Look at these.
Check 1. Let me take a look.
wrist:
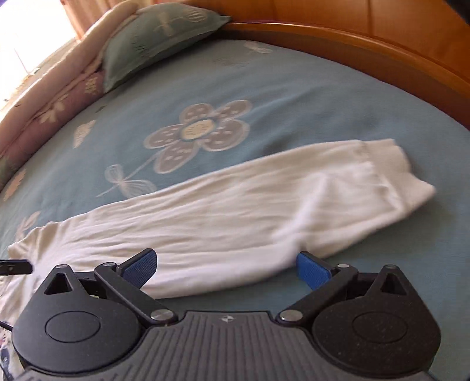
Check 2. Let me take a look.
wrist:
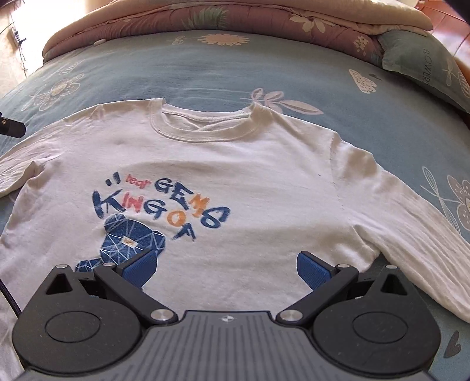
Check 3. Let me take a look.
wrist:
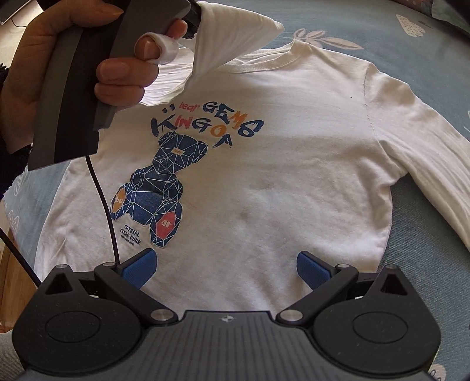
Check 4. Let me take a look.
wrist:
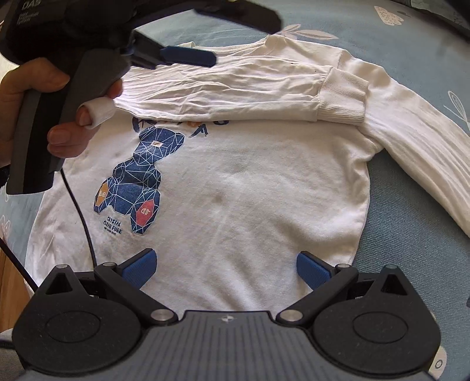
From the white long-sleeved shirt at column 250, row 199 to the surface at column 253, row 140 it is 2.3 inches.
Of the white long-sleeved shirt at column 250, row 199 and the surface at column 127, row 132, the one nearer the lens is the white long-sleeved shirt at column 250, row 199.
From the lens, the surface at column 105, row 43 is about 4.0 inches away.
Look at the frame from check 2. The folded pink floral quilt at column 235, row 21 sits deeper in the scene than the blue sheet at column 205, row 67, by 6.5 inches.
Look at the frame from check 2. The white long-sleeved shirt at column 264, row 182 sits 8.4 inches from the camera.
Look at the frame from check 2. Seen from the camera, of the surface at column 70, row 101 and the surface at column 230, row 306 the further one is the surface at column 70, row 101.
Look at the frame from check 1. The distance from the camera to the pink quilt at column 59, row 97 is 22.0 inches.
